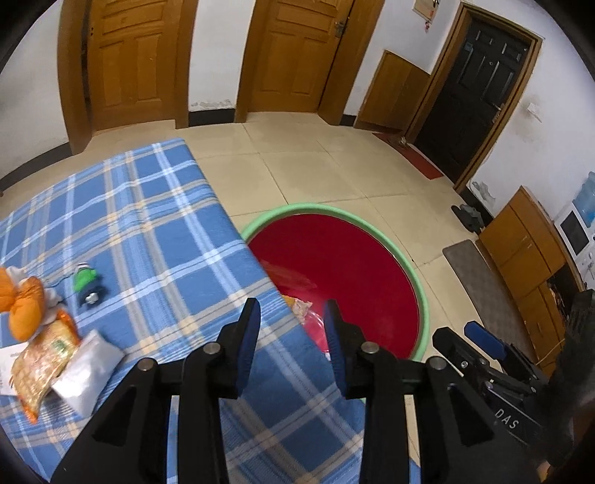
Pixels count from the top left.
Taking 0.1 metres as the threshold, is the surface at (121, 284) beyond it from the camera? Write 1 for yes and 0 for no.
1

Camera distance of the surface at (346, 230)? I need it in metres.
0.316 metres

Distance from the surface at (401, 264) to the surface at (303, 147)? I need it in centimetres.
138.1 centimetres

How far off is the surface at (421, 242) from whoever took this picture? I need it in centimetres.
115.5 centimetres

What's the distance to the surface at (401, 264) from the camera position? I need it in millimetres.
285 millimetres

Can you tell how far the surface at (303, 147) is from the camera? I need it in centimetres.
147.2 centimetres

